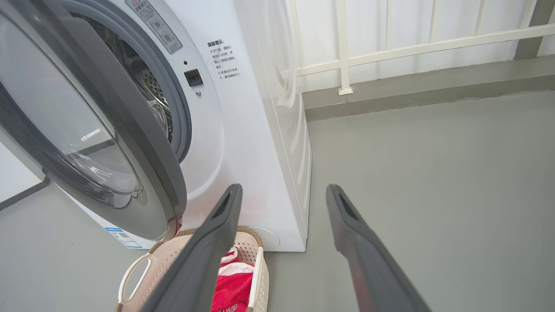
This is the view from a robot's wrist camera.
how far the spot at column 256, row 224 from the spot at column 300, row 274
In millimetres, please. Somewhere around 167 millimetres.
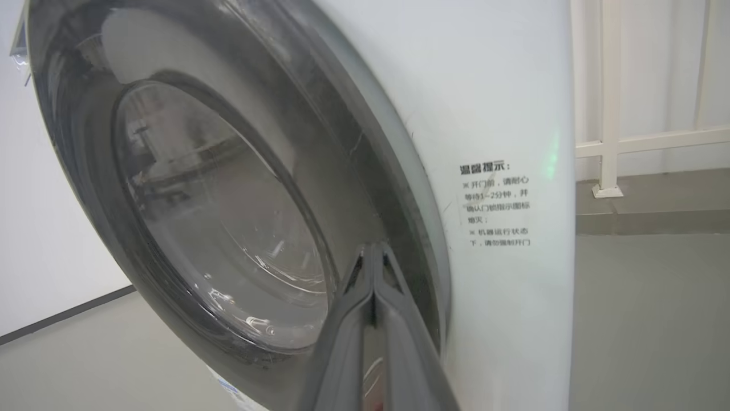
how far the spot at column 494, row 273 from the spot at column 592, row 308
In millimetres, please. Somewhere around 647 millimetres.
